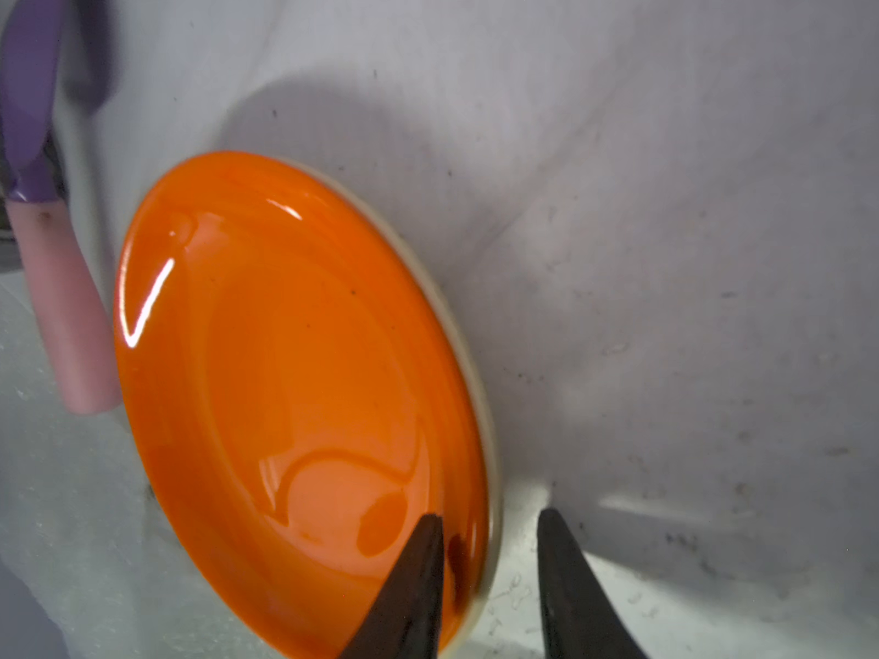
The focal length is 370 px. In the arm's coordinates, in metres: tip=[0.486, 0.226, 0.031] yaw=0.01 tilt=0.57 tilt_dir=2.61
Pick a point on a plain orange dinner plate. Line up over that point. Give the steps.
Plain orange dinner plate: pixel (284, 370)
Where the gripper would land: (488, 535)
Offset right in the image ≈ -0.073 m
Offset up in the image ≈ 0.032 m
Image right, in the arm's axes = (cos(yaw), sin(yaw)) = (cos(0.01), sin(0.01)) = (1.000, 0.010)
Image up, in the arm's axes = (-sin(yaw), cos(yaw)) = (-0.010, 1.000)
Move = offset right * image right + offset up * image up = -0.073 * (1.000, 0.010) + 0.032 * (-0.010, 1.000) = (-0.073, 0.031) m
New position = tip + move = (0.486, 0.226) + (-0.073, 0.031) = (0.413, 0.257) m
Distance to move = sqrt((-0.073)^2 + 0.031^2) = 0.079 m
Lined up before moving (within 0.02 m)? 0.079 >= 0.02, so no
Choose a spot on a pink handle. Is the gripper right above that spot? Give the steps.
Pink handle: pixel (57, 297)
Where the gripper would land: (488, 535)
Offset right in the image ≈ -0.223 m
Offset up in the image ≈ 0.046 m
Image right, in the arm's axes = (cos(yaw), sin(yaw)) = (cos(0.01), sin(0.01)) = (1.000, 0.010)
Image up, in the arm's axes = (-sin(yaw), cos(yaw)) = (-0.010, 1.000)
Move = offset right * image right + offset up * image up = -0.223 * (1.000, 0.010) + 0.046 * (-0.010, 1.000) = (-0.223, 0.044) m
New position = tip + move = (0.486, 0.226) + (-0.223, 0.044) = (0.263, 0.270) m
Distance to move = sqrt((-0.223)^2 + 0.044^2) = 0.227 m
Lined up (within 0.02 m)? 0.227 >= 0.02, so no
